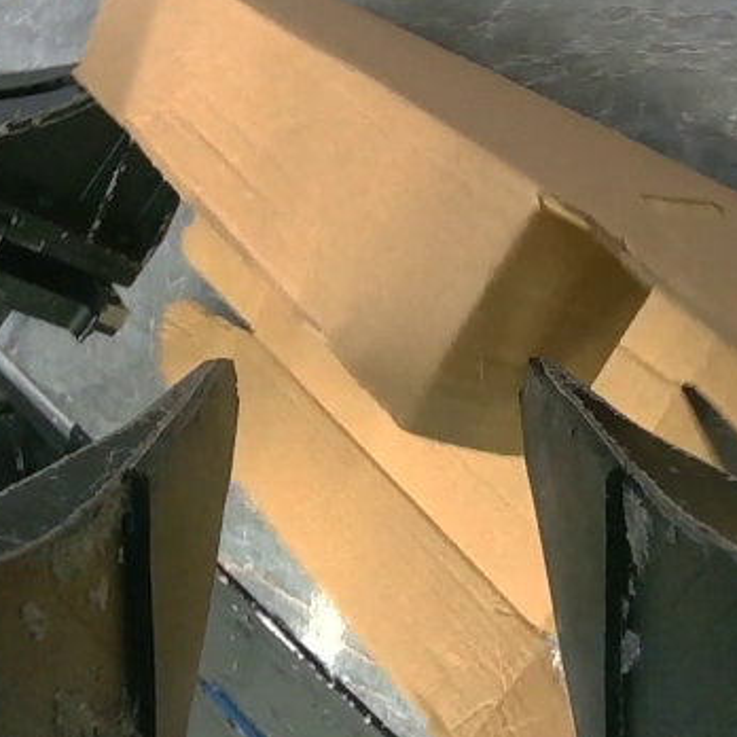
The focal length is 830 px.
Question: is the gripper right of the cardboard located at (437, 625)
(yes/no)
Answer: no

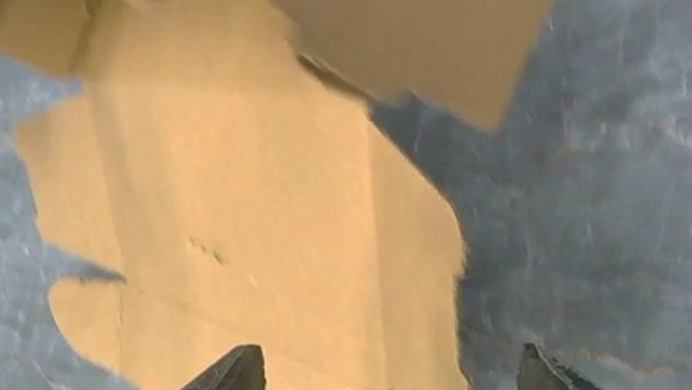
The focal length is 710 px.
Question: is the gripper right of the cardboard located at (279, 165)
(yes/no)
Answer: yes

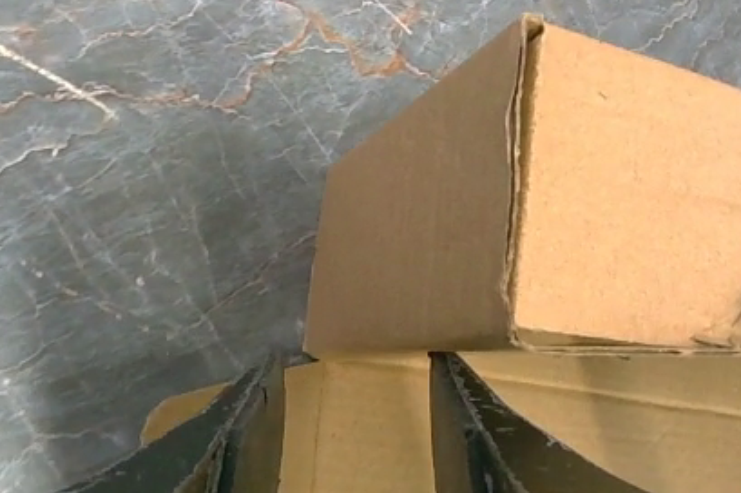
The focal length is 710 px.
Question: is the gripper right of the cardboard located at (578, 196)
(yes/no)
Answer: no

